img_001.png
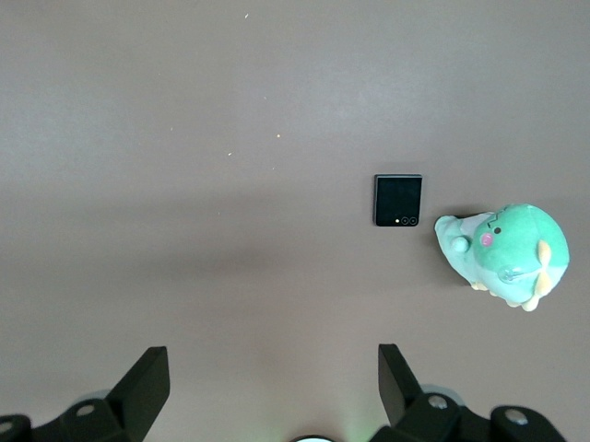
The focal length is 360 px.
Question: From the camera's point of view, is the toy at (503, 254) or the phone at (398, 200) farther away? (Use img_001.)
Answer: the phone

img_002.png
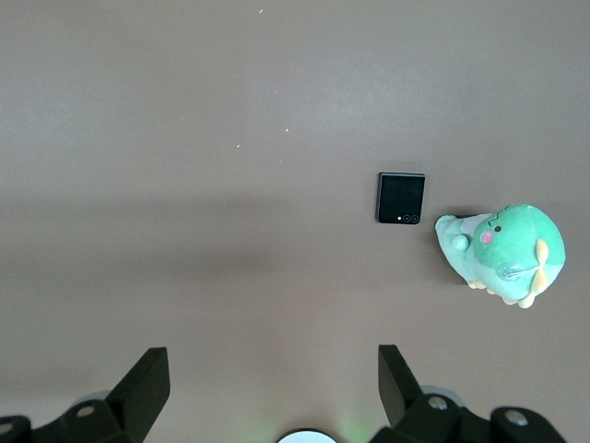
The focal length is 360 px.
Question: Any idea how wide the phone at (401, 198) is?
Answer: about 7.6 cm

